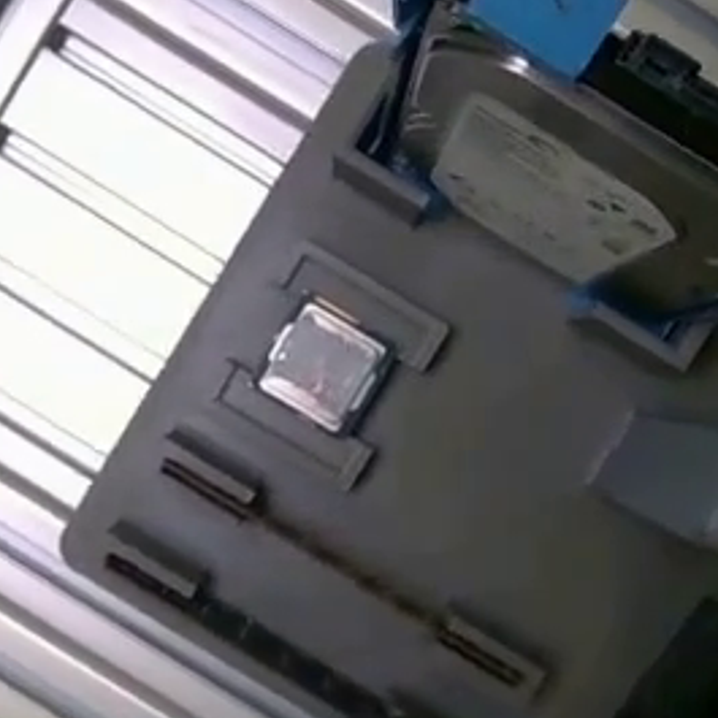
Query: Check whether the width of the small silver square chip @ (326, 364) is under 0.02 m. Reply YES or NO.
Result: NO
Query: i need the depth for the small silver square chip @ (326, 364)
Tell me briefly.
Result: Around 0.346 m.
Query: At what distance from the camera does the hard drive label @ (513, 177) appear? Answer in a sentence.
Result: It's roughly 0.276 m from the lens.
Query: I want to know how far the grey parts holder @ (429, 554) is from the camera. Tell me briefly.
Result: Estimated at 0.359 m.
